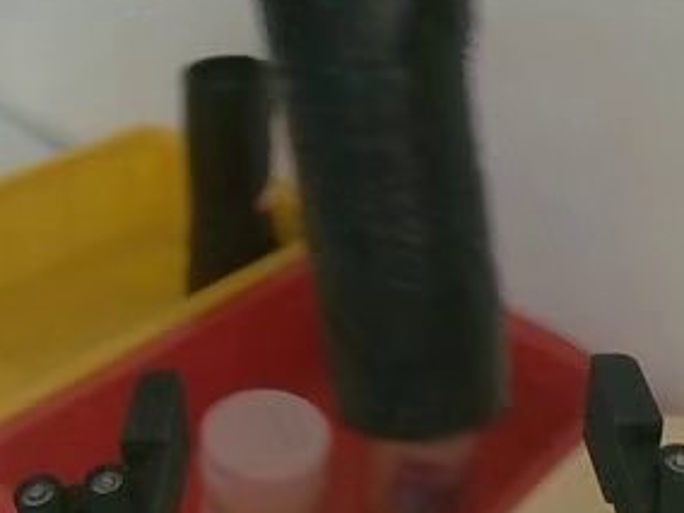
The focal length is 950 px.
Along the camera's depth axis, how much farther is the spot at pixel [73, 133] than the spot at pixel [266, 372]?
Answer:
About 9.5 inches further away.
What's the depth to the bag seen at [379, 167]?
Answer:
Depth: 8.3 inches.
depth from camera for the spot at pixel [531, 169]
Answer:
About 17.5 inches.
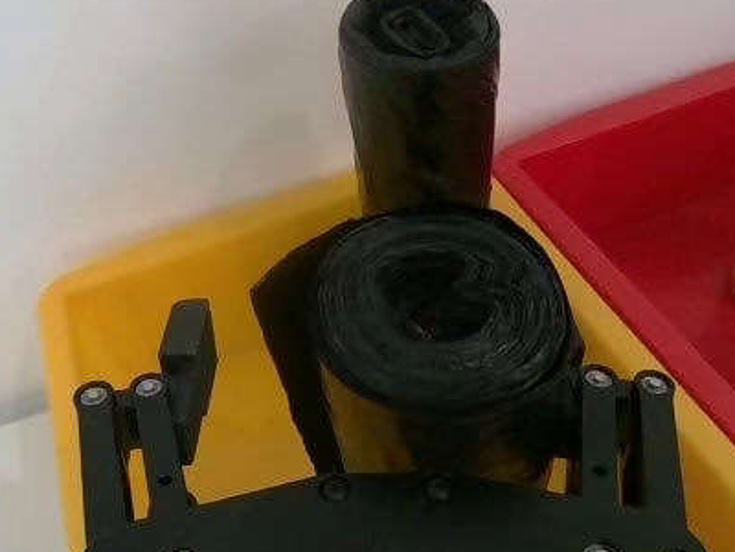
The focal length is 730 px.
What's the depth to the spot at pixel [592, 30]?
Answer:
Depth: 11.8 inches.
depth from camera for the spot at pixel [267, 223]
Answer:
About 11.6 inches.
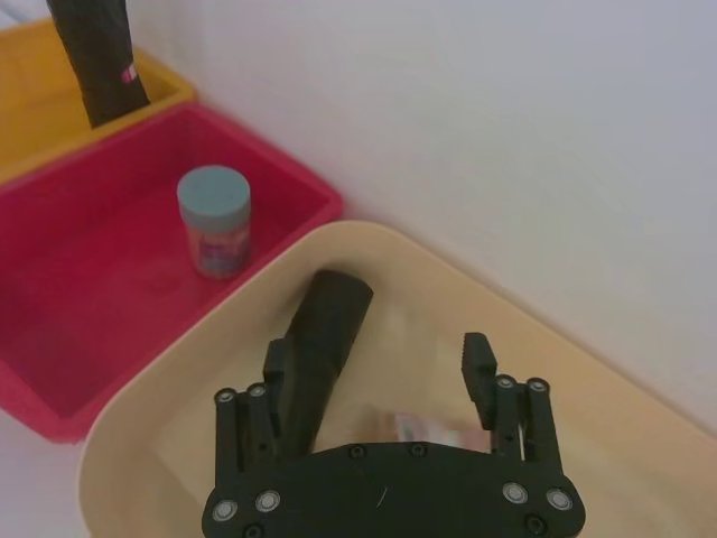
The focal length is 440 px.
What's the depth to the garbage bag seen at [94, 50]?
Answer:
Depth: 12.6 inches.
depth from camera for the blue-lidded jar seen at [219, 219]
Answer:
About 11.6 inches.
